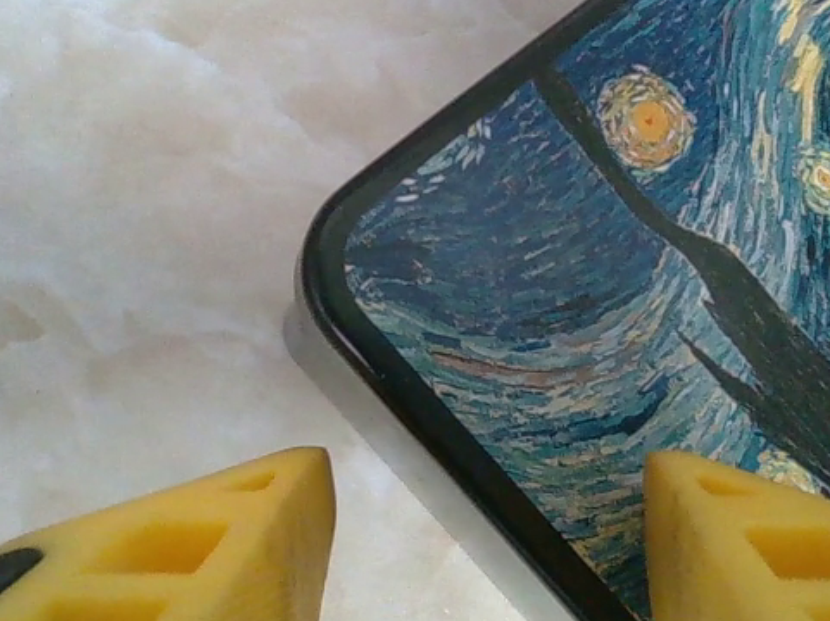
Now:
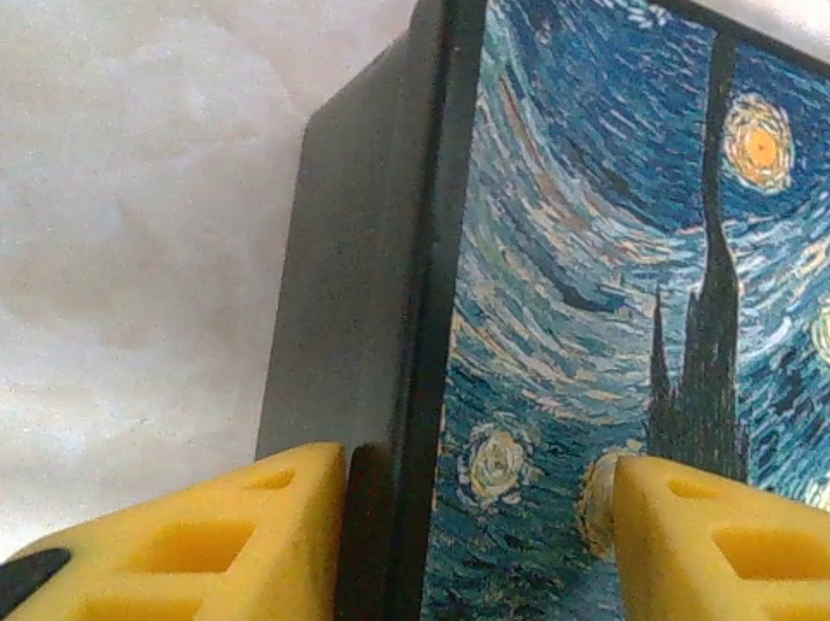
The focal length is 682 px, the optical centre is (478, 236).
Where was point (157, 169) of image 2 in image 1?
[404, 45]
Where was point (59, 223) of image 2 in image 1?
[336, 74]
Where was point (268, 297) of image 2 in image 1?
hidden
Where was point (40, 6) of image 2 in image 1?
out of view
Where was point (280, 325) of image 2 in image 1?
hidden
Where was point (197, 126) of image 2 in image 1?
[432, 18]
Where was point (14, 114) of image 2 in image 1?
out of view
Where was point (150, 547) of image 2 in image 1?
on the gripper
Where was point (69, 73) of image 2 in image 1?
out of view
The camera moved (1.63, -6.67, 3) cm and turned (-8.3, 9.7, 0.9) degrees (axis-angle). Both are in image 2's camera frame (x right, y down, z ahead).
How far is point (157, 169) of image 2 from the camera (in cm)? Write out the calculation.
Same point in image 1: (404, 45)
Lens distortion: small
Corrected for the turn = (404, 45) rotated by (8.3, -9.7, -0.9) degrees = (272, -74)
Disparity in y = -74 - 169 = -243 px
Pixels from centre = -74 - 236 = -310 px
Depth = (focal length * move down - pixels from centre * move ahead) / disparity = (682 * (-6.67) - (-310) * 3) / (-243) = (-4548.94 - (-930)) / (-243) = -3618.94 / (-243) = 14.9 cm
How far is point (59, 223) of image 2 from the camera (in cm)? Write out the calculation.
Same point in image 1: (336, 74)
Lens distortion: small
Corrected for the turn = (336, 74) rotated by (8.3, -9.7, -0.9) degrees = (196, -44)
Disparity in y = -44 - 223 = -267 px
Pixels from centre = -44 - 236 = -280 px
Depth = (focal length * move down - pixels from centre * move ahead) / disparity = (682 * (-6.67) - (-280) * 3) / (-267) = (-4548.94 - (-840)) / (-267) = -3708.94 / (-267) = 13.9 cm
